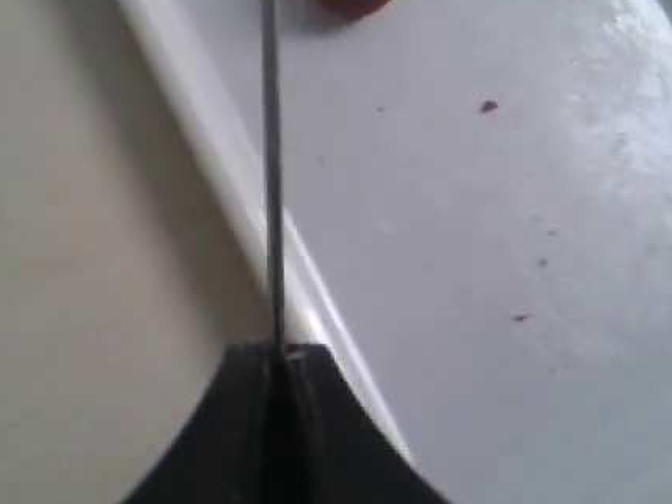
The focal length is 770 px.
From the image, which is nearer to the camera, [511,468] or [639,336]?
[511,468]

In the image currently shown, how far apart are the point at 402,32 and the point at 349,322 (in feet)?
0.300

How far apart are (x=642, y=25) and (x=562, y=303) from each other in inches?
4.06

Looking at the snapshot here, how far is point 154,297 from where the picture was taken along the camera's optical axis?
194mm

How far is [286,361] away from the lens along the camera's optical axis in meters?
0.109

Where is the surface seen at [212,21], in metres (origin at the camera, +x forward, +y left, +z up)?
(0.216, 0.035, 0.066)

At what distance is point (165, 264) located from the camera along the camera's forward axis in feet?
0.646

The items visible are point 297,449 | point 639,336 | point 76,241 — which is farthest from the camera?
point 639,336

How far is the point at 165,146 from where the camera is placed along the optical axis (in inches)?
8.04

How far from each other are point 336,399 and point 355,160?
0.423 feet

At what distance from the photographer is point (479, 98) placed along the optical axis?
237 mm

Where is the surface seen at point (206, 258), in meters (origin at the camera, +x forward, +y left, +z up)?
(0.200, 0.034, -0.002)

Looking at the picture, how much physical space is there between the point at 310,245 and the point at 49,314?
0.069m

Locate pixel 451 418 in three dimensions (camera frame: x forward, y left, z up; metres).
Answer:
(0.210, -0.030, -0.043)

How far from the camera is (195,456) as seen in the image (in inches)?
3.32

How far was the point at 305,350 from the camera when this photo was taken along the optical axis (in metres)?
0.113

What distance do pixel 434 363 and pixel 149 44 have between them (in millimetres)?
115

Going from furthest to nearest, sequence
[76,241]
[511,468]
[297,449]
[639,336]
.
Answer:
1. [639,336]
2. [511,468]
3. [76,241]
4. [297,449]

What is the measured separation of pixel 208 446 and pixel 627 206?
19.1cm

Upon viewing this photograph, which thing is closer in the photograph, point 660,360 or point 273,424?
point 273,424

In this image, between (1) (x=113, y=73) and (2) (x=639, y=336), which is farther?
(2) (x=639, y=336)

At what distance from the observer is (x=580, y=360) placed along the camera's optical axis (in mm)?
226

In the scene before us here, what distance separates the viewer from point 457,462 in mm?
208
